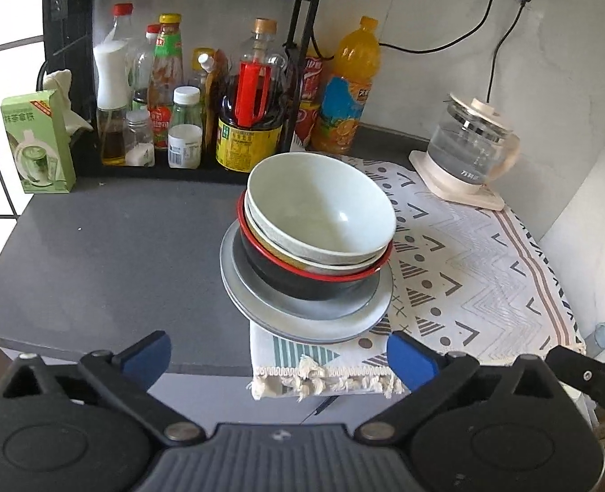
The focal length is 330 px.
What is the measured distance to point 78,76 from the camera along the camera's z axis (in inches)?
18.27

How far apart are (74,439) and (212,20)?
62.9 cm

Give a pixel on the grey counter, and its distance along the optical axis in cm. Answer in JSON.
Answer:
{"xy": [104, 260], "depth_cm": 36.3}

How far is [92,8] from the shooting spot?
0.395 m

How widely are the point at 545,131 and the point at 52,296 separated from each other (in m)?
1.165

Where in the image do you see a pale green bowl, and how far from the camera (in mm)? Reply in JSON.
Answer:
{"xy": [319, 211], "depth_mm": 378}

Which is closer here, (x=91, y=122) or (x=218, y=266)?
(x=218, y=266)

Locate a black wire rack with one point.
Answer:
(302,44)

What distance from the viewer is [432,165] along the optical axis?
64.3 cm

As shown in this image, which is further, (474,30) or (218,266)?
(474,30)

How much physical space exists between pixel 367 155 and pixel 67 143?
0.560 meters

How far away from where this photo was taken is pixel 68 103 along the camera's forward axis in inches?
17.24

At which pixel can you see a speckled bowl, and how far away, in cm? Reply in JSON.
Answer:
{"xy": [283, 254], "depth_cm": 28.3}

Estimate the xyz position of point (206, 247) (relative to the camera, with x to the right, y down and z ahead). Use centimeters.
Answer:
(-12.4, 0.2, 41.7)

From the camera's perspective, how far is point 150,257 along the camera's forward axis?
15.15 inches

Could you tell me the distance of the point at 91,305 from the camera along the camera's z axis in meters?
0.319

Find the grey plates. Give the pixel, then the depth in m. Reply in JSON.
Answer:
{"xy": [310, 324], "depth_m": 0.319}

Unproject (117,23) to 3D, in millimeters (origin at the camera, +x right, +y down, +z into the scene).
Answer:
(-299, -375, 397)

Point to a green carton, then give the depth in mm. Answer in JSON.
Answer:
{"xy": [40, 144], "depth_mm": 348}

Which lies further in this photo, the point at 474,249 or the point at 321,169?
the point at 474,249

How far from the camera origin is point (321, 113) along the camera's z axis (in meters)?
0.597

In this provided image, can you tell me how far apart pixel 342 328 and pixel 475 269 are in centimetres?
31.6

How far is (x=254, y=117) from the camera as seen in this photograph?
0.445 meters
